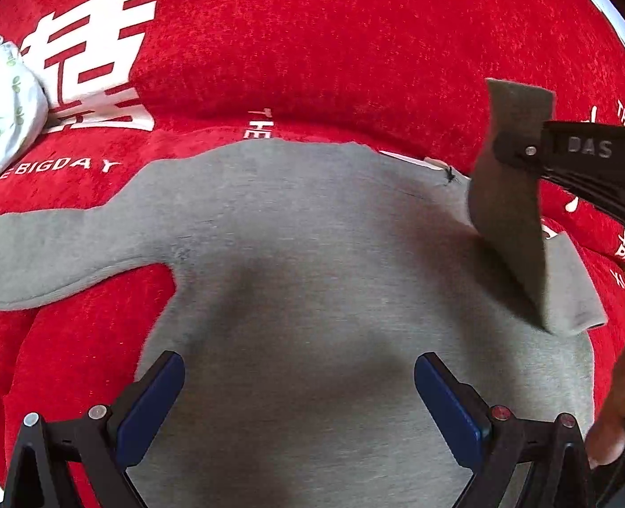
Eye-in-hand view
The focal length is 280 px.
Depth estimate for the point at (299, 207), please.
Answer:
0.216 m.
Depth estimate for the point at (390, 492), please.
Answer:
0.096 m.
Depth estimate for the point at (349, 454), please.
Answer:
0.110 m.
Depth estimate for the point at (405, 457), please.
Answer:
0.111 m.
